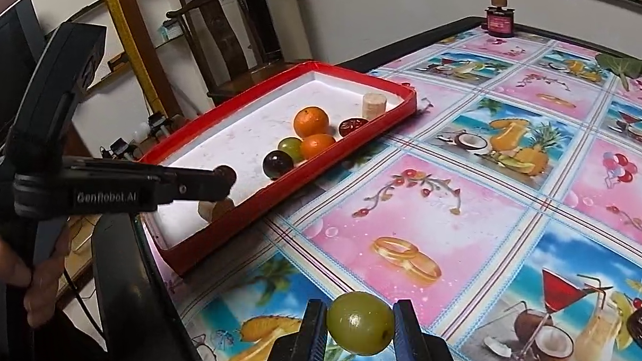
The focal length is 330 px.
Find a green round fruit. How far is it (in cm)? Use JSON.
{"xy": [362, 323], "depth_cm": 11.2}
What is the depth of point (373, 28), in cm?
162.3
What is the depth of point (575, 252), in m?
0.191
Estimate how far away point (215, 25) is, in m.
1.364
